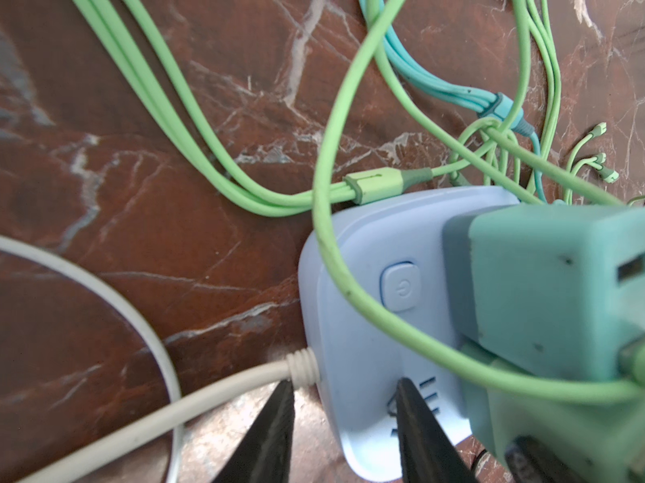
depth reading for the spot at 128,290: 8.6 centimetres
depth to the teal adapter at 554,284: 5.8 centimetres
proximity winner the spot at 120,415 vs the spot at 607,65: the spot at 120,415
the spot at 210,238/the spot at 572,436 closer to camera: the spot at 572,436
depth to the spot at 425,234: 9.1 centimetres
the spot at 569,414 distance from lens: 6.2 centimetres
